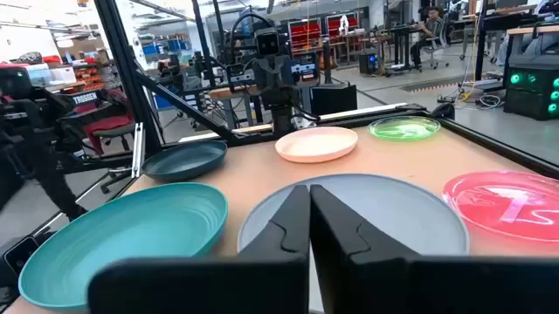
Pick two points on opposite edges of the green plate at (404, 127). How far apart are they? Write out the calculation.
Physical size ≈ 15.4 cm
Opposite edges: (368, 128), (438, 128)
Apparent size = 438 - 368 = 70 px
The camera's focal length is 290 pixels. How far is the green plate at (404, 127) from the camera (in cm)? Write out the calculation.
Depth = focal length · physical size / apparent size = 290 · 15.4 / 70 = 63.8 cm
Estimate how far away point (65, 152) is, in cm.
77.4
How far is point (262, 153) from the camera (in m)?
0.69
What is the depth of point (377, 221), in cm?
36.2
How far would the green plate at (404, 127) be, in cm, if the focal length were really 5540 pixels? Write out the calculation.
Depth = focal length · physical size / apparent size = 5540 · 15.4 / 70 = 1218.8 cm
